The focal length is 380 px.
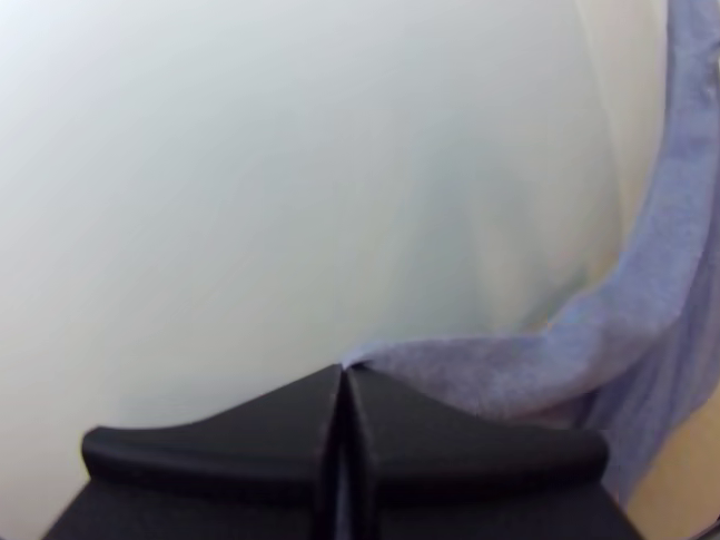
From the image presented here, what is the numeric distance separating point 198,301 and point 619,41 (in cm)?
145.9

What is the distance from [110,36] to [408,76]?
1.475ft

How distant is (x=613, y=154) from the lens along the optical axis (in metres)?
0.938

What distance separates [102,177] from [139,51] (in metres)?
0.169

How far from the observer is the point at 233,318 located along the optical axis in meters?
0.497

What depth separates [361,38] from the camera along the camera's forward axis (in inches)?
20.07

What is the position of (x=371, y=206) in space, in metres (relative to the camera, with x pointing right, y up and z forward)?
(0.017, 0.095, 0.570)

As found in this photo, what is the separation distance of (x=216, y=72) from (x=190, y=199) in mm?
171

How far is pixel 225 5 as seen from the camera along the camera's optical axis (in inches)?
16.00

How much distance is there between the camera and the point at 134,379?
44.0 cm

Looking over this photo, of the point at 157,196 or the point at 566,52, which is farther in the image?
the point at 566,52

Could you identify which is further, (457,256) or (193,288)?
(457,256)

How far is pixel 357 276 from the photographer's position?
0.582 meters

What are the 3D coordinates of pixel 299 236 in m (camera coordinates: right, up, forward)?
(-0.083, 0.046, 0.524)

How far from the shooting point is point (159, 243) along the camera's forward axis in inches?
17.06

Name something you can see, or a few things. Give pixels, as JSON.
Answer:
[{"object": "t-shirt", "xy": [660, 301]}]

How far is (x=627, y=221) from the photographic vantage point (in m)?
1.048

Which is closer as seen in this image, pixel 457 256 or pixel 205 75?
pixel 205 75
